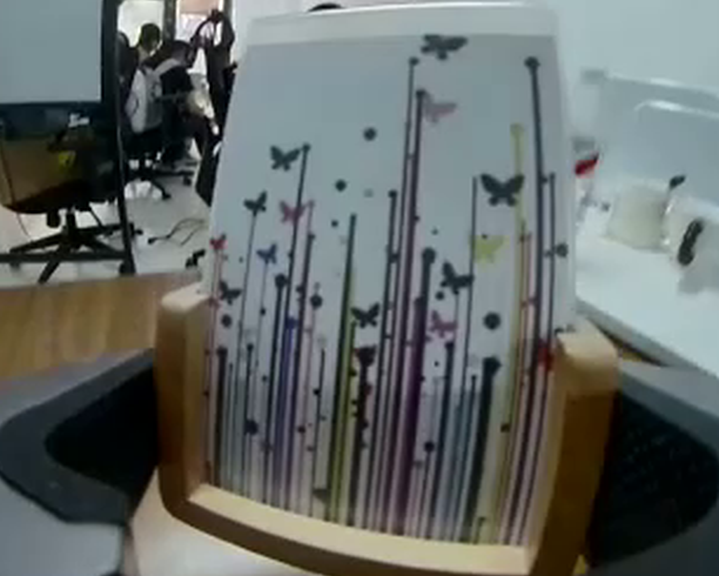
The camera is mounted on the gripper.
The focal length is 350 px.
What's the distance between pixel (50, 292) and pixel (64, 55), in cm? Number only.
73.8
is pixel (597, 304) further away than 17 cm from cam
Yes
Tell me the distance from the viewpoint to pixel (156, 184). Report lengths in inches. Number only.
97.8
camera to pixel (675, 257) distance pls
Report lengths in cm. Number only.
37.1
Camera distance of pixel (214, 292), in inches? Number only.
4.0
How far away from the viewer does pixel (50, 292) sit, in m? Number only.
0.293
